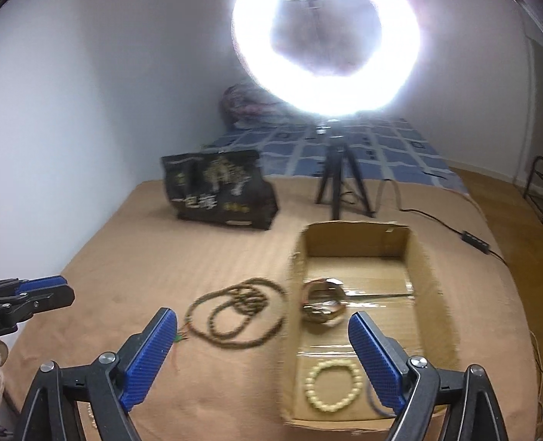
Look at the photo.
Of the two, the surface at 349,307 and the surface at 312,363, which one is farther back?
surface at 349,307
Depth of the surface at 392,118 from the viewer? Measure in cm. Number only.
120.2
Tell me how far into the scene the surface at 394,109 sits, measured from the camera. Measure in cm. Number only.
128.7
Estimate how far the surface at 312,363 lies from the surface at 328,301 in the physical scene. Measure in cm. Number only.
9.0
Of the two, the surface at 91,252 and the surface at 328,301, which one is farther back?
surface at 91,252
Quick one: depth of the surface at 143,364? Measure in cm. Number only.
6.4
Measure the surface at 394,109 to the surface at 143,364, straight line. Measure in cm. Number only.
169.9
